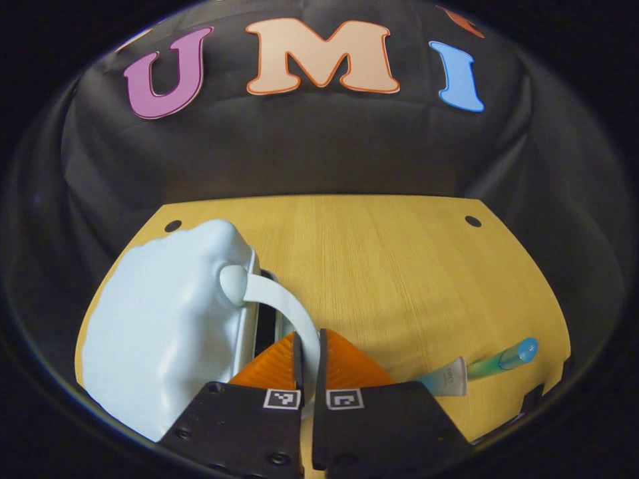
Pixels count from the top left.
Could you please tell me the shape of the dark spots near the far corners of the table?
Round or oval
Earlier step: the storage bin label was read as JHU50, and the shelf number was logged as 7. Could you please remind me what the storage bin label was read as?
JHU50
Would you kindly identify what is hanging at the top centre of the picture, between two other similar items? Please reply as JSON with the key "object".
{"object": "letter M"}
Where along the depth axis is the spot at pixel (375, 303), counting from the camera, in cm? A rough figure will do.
roughly 34cm
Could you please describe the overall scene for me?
A gripper with orange and black fingers reaches over a light wooden table, with a large pale object with a curved handle on the left and a tube and a blue-green item on the right. Behind the table hangs a dark cloth decorated with large colourful letters.
